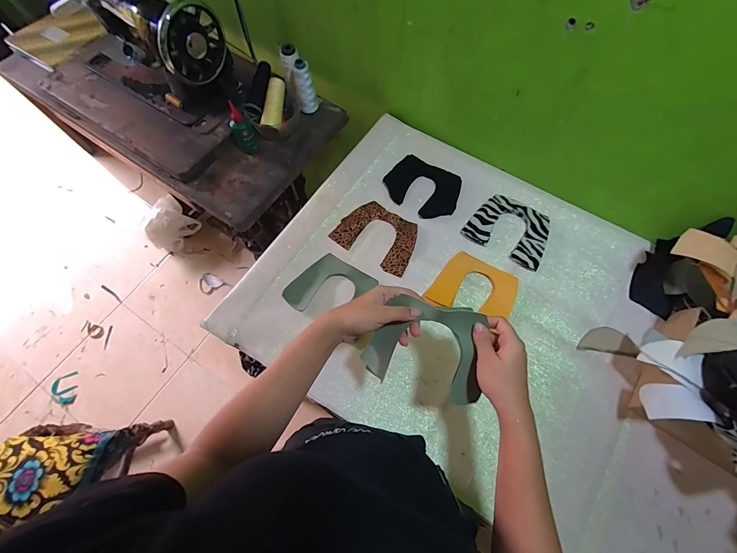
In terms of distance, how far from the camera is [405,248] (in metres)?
0.662

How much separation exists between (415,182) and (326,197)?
193 mm

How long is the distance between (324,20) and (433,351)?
0.710 m

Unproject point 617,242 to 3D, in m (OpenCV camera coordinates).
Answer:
(0.494, -0.066, 0.656)

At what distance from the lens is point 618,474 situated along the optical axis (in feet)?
1.637

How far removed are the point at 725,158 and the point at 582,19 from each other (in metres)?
0.304

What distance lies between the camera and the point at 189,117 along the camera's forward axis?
79.5cm

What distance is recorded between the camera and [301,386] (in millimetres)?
400

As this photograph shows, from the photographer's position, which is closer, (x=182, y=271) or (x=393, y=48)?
(x=393, y=48)

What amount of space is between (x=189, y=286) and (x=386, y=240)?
1154 mm

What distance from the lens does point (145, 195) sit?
5.589 feet

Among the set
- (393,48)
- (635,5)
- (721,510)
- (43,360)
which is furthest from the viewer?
(43,360)

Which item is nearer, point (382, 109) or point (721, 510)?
point (721, 510)

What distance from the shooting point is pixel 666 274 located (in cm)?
59.4

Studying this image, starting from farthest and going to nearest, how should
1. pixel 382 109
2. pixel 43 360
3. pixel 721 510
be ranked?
pixel 43 360 → pixel 382 109 → pixel 721 510

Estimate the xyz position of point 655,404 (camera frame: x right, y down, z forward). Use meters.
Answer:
(0.406, 0.181, 0.463)

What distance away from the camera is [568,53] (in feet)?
1.634

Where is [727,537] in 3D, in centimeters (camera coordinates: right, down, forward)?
(51.7, 37.6, 46.6)

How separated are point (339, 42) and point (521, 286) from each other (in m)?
0.638

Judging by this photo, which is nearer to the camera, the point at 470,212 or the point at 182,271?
the point at 470,212

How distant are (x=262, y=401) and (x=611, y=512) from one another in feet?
1.749

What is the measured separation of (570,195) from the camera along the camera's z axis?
2.233 ft

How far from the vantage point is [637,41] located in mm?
443
